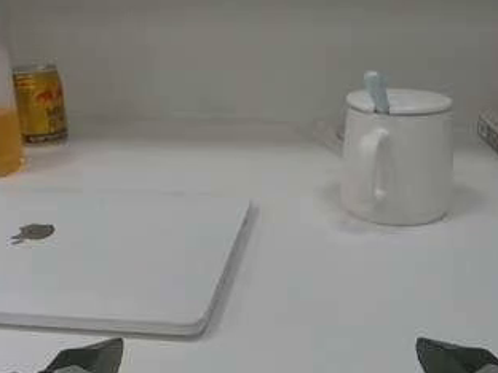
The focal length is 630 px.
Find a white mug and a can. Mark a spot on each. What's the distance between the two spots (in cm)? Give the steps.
White mug: at (398, 153), depth ≈ 48.1 cm
Can: at (35, 82), depth ≈ 72.0 cm
Offset in the image plane ≈ 37.0 cm
Depth offset = 72.0 − 48.1 = 23.9 cm
Distance = √(offset in the image plane² + depth offset²) = √(37.0² + 23.9²) = 44.0 cm
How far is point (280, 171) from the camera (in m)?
0.640
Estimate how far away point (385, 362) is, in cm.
33.4
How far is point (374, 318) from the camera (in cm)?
37.5
